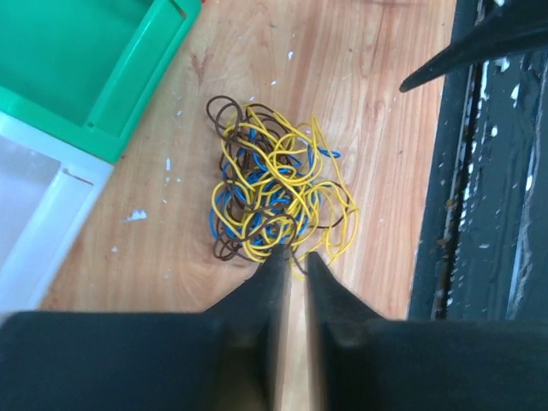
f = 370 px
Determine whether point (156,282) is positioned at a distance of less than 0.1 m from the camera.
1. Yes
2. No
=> 2
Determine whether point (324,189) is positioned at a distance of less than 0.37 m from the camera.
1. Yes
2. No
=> 1
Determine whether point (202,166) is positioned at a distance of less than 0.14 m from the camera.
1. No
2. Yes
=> 1
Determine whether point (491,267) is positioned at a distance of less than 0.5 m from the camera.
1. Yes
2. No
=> 1
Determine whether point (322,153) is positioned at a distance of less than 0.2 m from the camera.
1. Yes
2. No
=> 2
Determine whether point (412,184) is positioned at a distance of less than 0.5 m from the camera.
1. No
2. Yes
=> 2
